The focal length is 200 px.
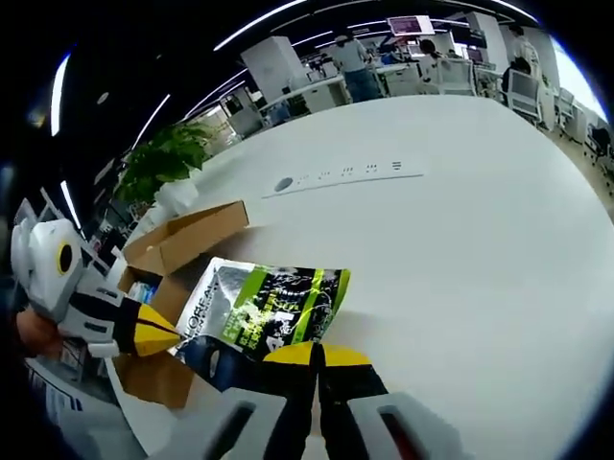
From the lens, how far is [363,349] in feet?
0.488

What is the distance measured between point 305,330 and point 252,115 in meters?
3.710

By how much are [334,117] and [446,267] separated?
64.9cm

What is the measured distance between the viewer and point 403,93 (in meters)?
1.940

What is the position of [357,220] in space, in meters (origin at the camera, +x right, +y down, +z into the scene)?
(0.051, -0.033, 0.243)

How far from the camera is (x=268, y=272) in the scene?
0.548ft

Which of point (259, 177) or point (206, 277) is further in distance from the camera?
point (259, 177)

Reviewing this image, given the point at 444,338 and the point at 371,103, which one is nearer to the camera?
the point at 444,338

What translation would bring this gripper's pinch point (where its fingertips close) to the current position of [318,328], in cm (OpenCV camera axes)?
(-0.9, -0.3, -0.4)

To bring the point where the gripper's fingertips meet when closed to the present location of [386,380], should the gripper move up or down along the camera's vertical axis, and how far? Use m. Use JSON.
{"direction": "down", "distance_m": 0.047}

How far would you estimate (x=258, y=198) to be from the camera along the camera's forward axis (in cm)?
38.5

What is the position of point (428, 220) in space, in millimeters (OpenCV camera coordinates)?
(126, -30, 201)

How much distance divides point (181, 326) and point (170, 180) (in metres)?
0.492

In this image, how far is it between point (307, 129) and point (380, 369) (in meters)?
0.677

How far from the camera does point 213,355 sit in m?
0.135

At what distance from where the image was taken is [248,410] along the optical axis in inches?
1.94

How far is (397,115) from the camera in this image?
436 mm

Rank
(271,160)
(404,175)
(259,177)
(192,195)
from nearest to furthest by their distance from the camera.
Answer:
1. (404,175)
2. (259,177)
3. (271,160)
4. (192,195)

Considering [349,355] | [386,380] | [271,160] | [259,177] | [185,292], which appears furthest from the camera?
[271,160]

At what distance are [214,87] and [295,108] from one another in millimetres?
3001

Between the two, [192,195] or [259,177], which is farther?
[192,195]

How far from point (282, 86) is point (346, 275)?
5283 mm

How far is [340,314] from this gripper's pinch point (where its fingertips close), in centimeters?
5.1

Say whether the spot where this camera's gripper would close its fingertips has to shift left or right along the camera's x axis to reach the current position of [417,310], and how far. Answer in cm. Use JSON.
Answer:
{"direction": "right", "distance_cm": 7.5}

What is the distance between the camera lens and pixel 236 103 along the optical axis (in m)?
4.302

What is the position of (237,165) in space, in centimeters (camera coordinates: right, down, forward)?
(-27.8, -29.2, 63.7)

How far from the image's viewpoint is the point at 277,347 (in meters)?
0.126
